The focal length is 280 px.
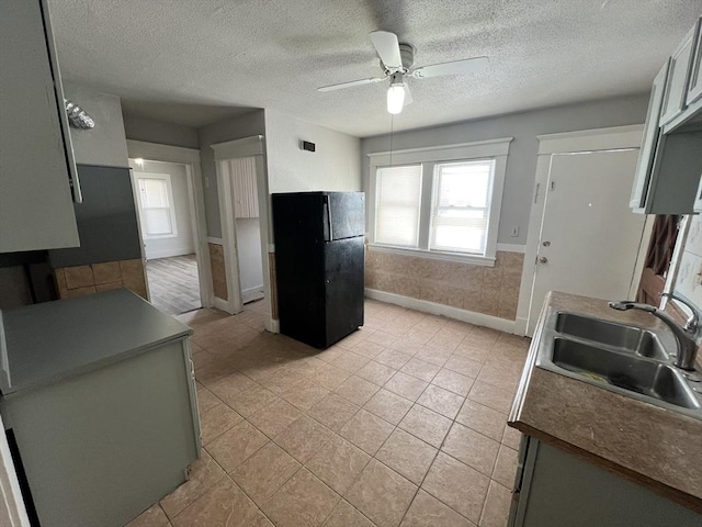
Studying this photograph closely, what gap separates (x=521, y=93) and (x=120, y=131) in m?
3.56

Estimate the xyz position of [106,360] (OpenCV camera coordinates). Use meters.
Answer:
(-1.05, 0.42, 1.21)

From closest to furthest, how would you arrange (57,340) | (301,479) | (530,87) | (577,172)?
(57,340) → (301,479) → (530,87) → (577,172)

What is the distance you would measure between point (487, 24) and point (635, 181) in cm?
129

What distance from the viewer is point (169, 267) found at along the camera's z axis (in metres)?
6.67

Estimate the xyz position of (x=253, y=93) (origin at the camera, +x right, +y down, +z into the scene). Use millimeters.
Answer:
(-845, -1476, 2455)

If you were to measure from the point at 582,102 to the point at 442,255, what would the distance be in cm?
198

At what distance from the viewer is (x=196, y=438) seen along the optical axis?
159 cm

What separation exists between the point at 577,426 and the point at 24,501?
2.06m

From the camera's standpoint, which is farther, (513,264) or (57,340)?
(513,264)

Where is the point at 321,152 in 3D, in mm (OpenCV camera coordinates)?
(-367, -1408, 3564)

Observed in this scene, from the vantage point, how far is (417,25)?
4.88 feet

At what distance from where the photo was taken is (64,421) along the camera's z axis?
3.81 ft

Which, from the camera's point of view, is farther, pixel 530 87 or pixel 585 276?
pixel 585 276

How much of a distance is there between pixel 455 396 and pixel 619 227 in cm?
219

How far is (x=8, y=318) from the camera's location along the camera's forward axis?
1552mm

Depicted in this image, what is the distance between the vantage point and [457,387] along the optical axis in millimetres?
2396

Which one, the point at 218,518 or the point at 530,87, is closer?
the point at 218,518

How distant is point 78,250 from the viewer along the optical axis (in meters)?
2.41

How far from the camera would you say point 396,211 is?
4082mm

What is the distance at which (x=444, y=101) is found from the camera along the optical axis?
2602 millimetres

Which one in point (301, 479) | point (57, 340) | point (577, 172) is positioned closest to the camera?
point (57, 340)

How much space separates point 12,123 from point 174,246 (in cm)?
812
